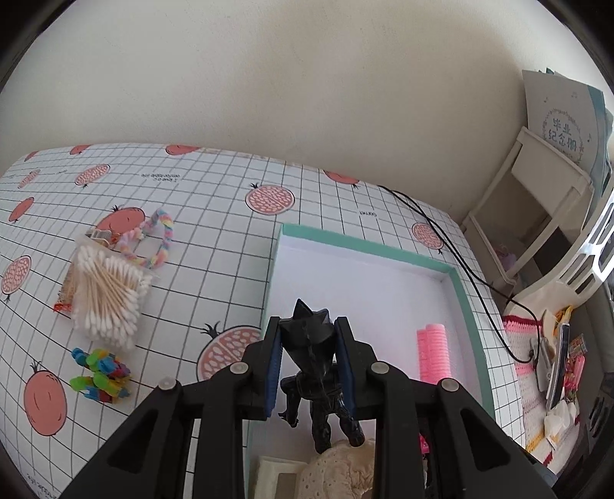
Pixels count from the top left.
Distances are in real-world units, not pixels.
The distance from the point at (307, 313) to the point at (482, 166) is 55.9cm.
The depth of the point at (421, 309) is 24.6cm.
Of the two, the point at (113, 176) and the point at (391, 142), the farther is the point at (391, 142).
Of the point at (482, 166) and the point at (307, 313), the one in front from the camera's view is the point at (307, 313).
